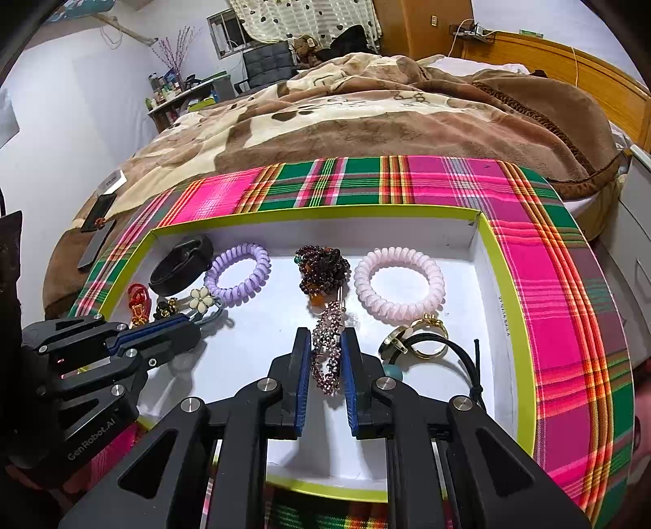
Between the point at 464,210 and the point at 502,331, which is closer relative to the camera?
the point at 502,331

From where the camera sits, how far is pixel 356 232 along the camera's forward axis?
0.540 ft

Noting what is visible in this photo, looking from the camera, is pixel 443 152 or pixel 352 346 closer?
pixel 352 346

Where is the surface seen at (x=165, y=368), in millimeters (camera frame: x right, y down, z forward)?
(-109, 66, 139)

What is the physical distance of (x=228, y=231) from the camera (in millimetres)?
185

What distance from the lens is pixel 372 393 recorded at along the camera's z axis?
7.8 centimetres

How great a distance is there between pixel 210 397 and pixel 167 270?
4.45 inches

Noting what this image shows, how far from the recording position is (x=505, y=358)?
0.306 ft

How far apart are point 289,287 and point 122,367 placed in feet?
0.374

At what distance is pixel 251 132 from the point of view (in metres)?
0.584

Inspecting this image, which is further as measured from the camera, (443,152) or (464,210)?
(443,152)

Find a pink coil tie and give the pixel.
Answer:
(398, 283)

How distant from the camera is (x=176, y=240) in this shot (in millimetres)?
202

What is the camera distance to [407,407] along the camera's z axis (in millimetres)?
67

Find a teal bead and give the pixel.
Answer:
(392, 372)

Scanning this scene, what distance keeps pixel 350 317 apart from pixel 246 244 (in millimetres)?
100

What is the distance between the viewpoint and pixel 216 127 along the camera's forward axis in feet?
2.280

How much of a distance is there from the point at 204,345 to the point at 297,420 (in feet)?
0.345

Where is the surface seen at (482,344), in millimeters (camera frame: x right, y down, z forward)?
(87, 39, 114)

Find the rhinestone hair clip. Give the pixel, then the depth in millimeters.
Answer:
(327,350), 120 millimeters
